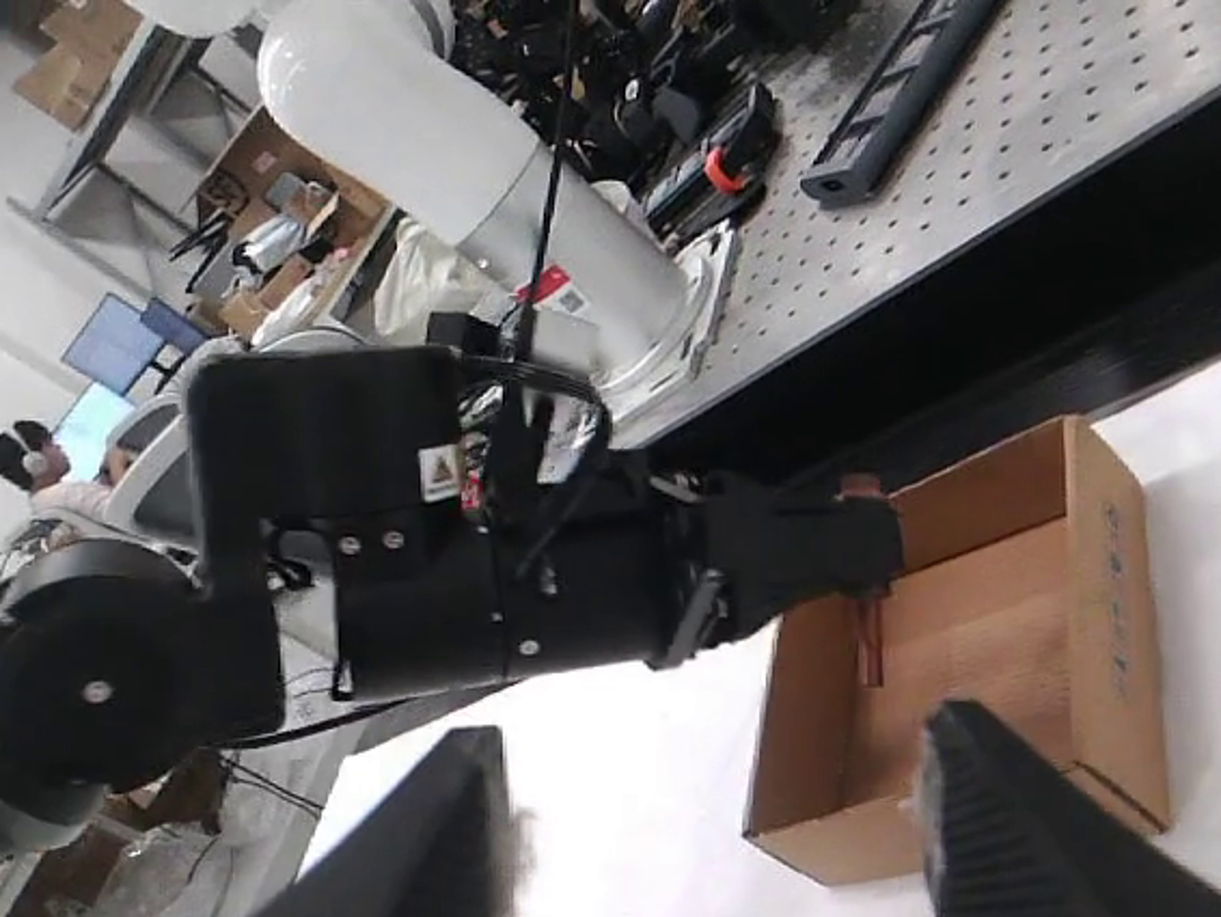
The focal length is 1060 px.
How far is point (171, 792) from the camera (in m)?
2.66
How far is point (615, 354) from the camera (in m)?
0.74
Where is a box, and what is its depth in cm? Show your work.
Location: (1019, 613)
Endpoints: (772, 669), (1154, 632)
Apparent size = sqrt((1154 - 772)**2 + (669 - 632)**2) = 384 px
True size ~ 15.5 cm
Distance = focal length * true size / apparent size = 1060 * 15.5 / 384 = 42.8 cm
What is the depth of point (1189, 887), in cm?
8.0
